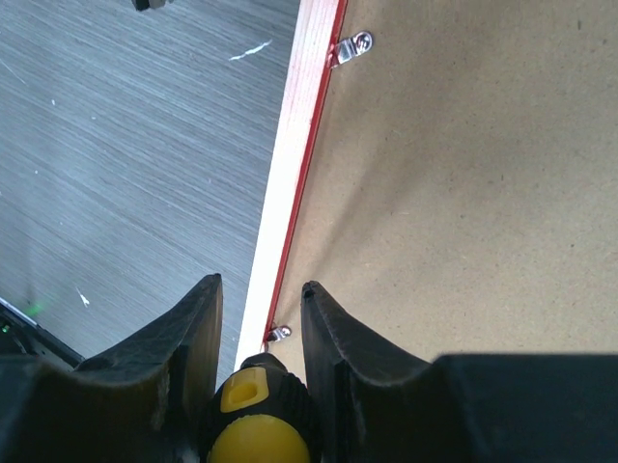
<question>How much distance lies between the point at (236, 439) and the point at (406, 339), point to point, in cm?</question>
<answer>approximately 16.6 centimeters</answer>
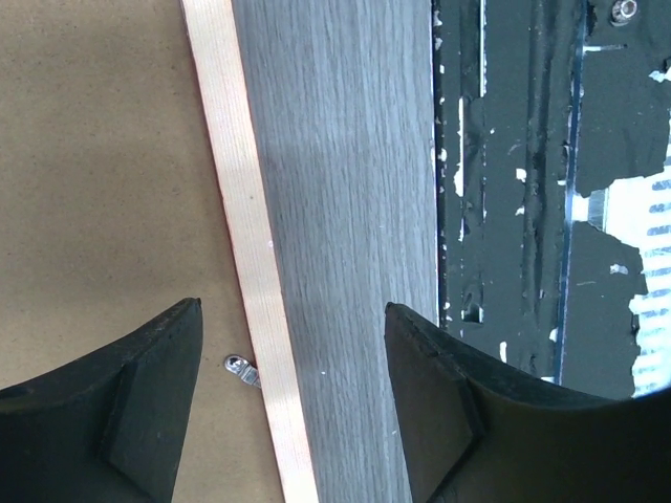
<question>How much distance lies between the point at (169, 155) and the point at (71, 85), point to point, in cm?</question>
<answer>approximately 4.1 centimeters</answer>
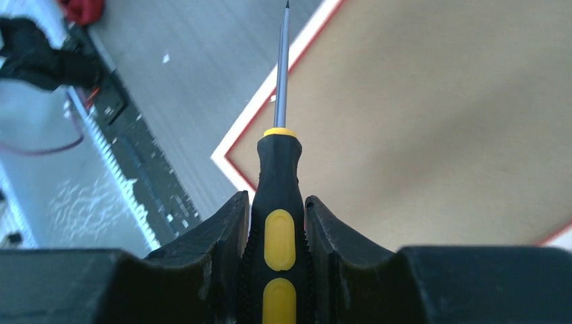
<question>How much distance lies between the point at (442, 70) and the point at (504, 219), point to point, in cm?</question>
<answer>approximately 15.7 centimeters</answer>
